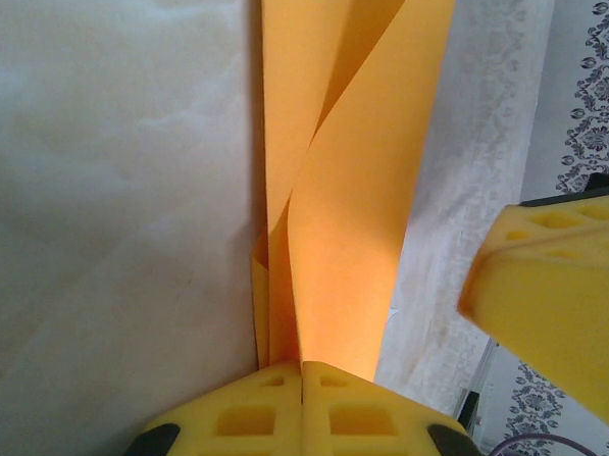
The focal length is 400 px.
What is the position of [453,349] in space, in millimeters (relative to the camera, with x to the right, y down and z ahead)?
(112, 91, 300)

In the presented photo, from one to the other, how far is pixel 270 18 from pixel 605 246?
7.9 cm

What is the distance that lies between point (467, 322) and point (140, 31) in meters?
0.339

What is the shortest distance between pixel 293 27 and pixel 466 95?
0.153 meters

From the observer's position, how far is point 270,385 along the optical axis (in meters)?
0.079

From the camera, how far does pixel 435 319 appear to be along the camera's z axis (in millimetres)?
232

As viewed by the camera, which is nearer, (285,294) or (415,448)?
(415,448)

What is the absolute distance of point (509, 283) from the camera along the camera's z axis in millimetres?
77

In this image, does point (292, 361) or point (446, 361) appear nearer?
point (292, 361)

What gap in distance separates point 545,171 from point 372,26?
0.545 m

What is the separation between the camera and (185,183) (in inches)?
2.51

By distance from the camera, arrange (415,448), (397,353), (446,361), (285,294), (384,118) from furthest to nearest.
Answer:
1. (446,361)
2. (397,353)
3. (384,118)
4. (285,294)
5. (415,448)

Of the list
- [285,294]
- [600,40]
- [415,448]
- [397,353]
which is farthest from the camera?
[600,40]

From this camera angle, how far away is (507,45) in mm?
268

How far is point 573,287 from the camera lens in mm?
72

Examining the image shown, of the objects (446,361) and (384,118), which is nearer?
(384,118)

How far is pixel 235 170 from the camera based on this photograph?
0.239ft

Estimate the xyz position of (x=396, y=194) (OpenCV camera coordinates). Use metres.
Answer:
(0.029, -0.010, 0.126)

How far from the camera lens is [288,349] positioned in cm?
9.1

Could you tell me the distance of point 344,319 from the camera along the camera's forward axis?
0.113 meters

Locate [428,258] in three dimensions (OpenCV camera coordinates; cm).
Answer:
(6.0, 1.5, 19.5)

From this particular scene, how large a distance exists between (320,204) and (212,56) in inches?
1.63

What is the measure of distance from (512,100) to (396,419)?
332 mm
